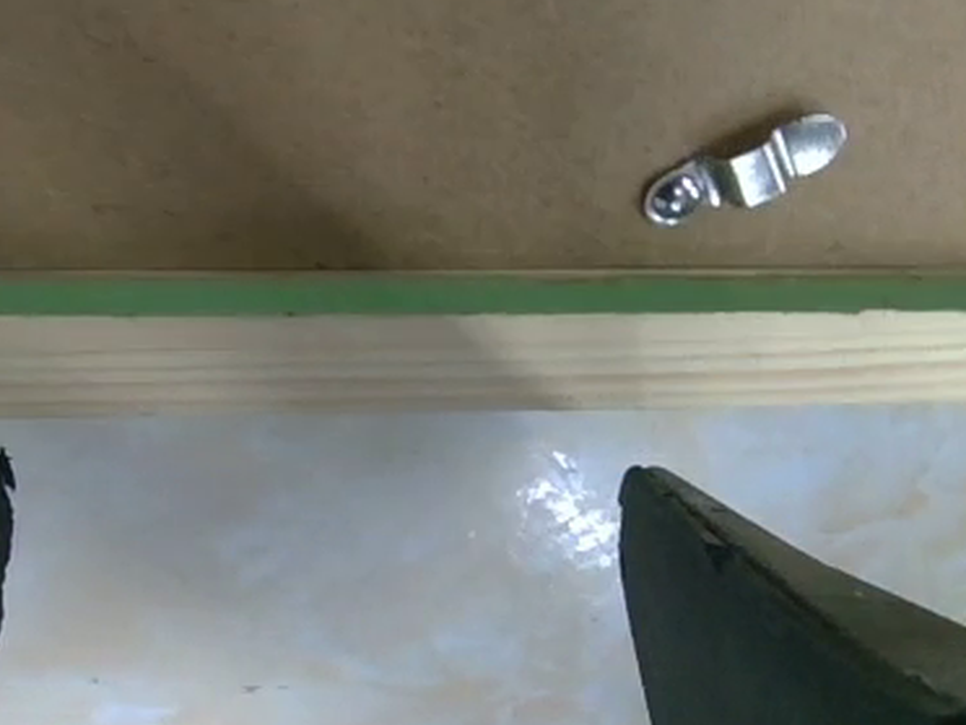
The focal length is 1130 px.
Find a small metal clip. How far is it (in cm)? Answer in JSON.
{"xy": [746, 178], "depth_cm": 14.6}
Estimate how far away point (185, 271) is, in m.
0.151
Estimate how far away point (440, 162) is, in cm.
14.3
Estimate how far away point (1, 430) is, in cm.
16.3
